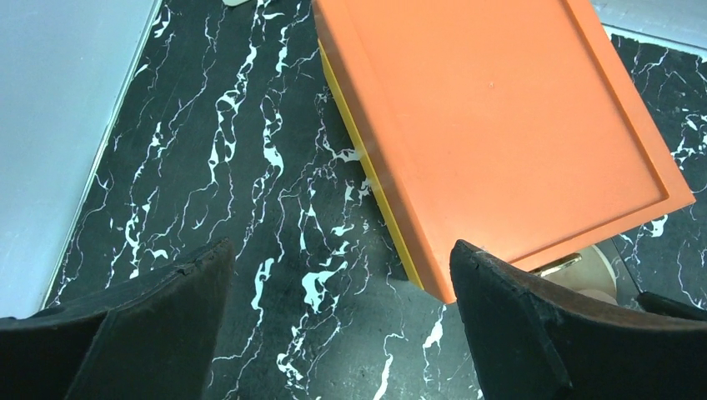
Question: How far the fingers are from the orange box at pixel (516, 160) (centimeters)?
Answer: Close to 14 centimeters.

